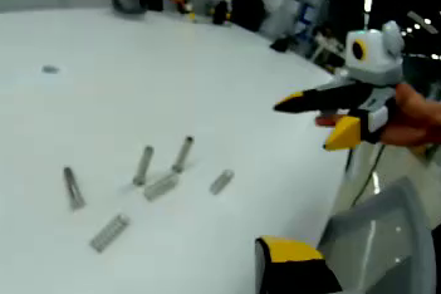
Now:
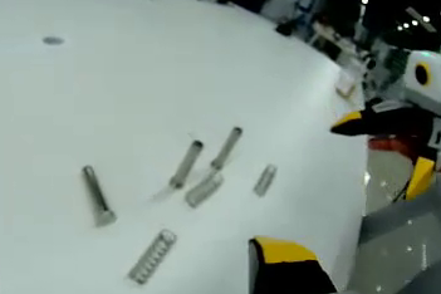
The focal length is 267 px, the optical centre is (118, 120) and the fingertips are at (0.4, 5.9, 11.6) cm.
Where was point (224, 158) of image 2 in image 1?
[182, 163]
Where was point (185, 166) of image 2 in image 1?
[142, 168]
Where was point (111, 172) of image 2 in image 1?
[86, 170]
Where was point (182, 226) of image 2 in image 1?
[139, 215]
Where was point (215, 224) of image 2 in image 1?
[170, 215]
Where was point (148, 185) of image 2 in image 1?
[116, 181]
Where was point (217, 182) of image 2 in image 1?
[174, 182]
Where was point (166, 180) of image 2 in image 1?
[130, 179]
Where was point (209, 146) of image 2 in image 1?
[159, 151]
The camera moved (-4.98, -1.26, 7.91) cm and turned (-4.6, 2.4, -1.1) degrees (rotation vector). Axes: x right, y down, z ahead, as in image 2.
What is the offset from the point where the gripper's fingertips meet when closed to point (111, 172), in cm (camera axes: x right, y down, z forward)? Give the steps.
In image 1: (86, 170)
Lens distortion: small
Corrected for the turn = (86, 170) rotated by (4.6, -2.4, 1.1) degrees = (74, 148)
Disparity in x = 74 - 111 = -37 px
Pixels from centre = 74 - 118 = -44 px
Depth = (focal length × move right - pixels from centre × move ahead) / disparity = (267 × (-4.98) - (-44) × 7.91) / (-37) = (-1329.66 - (-348.04)) / (-37) = -981.62 / (-37) = 26.5 cm
Right of the camera = (x - centre x) × depth / focal length = (111 - 118) × 26.5 / 267 = -0.7 cm
Down from the camera = (y - centre y) × depth / focal length = (172 - 120) × 26.5 / 267 = 5.2 cm
Offset = (right, down, depth) - fingertips = (-0.7, 5.2, 26.5) - (0.4, 5.9, 11.6) = (-1.1, -0.7, 14.9) cm
Would the fingertips close on that exact spot? no
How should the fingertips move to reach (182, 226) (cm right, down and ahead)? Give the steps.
In image 1: (139, 215)
Lens distortion: too large to triangulate
Estimated depth ≈ 22.9 cm
Right of the camera ≈ 5.9 cm
Down from the camera ≈ 9.8 cm
Offset = (right, down, depth) - fingertips = (5.9, 9.8, 22.9) - (0.4, 5.9, 11.6) = (5.5, 3.9, 11.3) cm
Would the fingertips close on that exact spot? no
